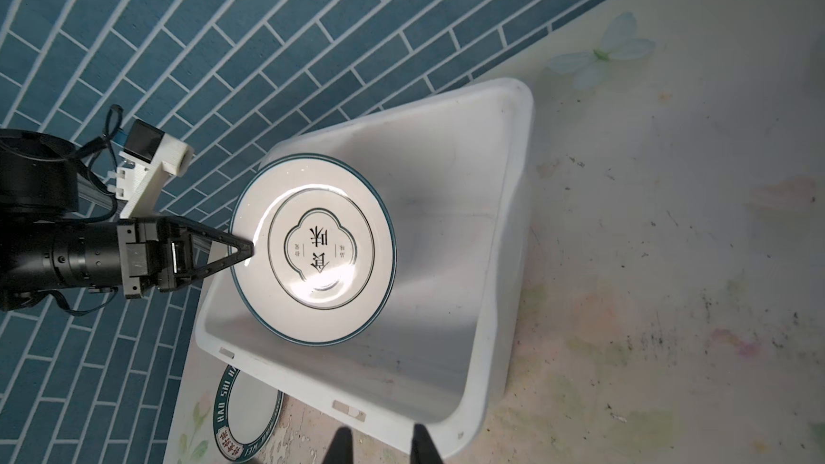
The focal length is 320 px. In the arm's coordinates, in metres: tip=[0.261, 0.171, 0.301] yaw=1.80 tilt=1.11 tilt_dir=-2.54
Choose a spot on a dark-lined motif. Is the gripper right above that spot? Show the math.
Dark-lined motif: pixel (313, 256)
Where the gripper would land: (557, 449)
Error right in the picture ≈ -0.154 m
Error up in the picture ≈ 0.162 m
Picture right, in the arm's axes = (cos(yaw), sin(yaw)) = (cos(1.80), sin(1.80)) = (-0.227, 0.974)
Picture up, in the arm's axes = (-sin(yaw), cos(yaw)) = (-0.974, -0.227)
Move = error right × picture right + error up × picture up = -0.154 × (-0.227, 0.974) + 0.162 × (-0.974, -0.227) = (-0.123, -0.187) m
New position = tip + move = (0.261, 0.171) + (-0.123, -0.187) = (0.138, -0.016) m
Length of the move = √((-0.123)² + (-0.187)²) = 0.224 m
Lined up (within 0.02 m)? 0.224 ≥ 0.02, so no
